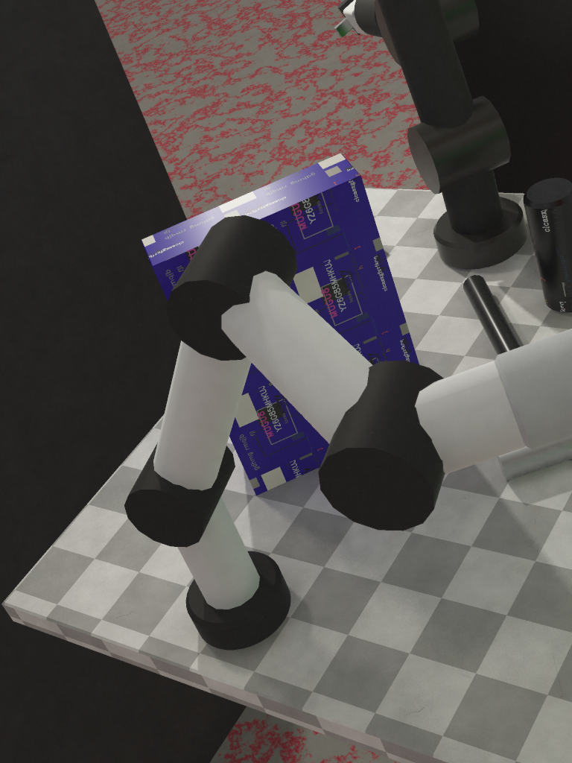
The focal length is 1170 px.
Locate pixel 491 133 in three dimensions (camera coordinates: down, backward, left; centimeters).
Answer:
(-26.2, -123.8, -21.7)

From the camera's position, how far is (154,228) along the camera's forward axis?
174.2 centimetres

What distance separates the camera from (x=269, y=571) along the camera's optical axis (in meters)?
1.005

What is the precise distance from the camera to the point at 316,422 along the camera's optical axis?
682 mm

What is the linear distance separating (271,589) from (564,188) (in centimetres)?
48.4

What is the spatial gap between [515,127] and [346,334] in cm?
74.3

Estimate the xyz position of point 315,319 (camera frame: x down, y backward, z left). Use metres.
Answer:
(-0.038, -0.713, -0.018)

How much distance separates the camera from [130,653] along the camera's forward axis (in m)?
1.041

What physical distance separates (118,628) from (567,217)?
576 millimetres

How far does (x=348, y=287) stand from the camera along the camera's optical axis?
41.05 inches

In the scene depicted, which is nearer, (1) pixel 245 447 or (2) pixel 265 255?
(2) pixel 265 255

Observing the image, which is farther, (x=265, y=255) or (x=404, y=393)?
(x=265, y=255)

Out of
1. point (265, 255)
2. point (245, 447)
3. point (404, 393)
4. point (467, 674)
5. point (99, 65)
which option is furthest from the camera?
point (99, 65)

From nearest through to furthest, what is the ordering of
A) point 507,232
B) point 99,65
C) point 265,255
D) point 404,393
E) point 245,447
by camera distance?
point 404,393, point 265,255, point 245,447, point 507,232, point 99,65

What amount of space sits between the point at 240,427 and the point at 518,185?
832 millimetres

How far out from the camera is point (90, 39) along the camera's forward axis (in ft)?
5.224

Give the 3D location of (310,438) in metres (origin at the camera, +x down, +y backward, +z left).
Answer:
(0.054, -1.120, -0.024)

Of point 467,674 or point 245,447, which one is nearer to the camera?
point 467,674

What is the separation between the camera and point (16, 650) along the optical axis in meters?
1.624

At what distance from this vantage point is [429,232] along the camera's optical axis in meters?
1.409

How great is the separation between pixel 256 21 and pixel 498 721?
13.869ft

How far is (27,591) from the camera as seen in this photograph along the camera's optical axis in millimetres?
1135

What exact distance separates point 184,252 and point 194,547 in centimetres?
24.4
